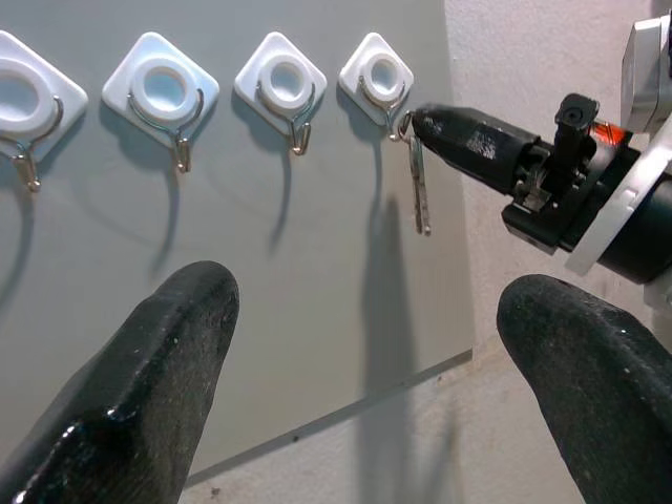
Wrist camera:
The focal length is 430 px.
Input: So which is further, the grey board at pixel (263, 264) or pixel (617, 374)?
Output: the grey board at pixel (263, 264)
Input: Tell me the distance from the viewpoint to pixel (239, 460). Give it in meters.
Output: 0.243 meters
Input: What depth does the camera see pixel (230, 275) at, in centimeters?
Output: 10.0 centimeters
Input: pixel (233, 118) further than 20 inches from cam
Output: nope
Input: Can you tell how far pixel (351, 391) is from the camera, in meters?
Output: 0.274 meters
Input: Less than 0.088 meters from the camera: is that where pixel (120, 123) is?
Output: nope
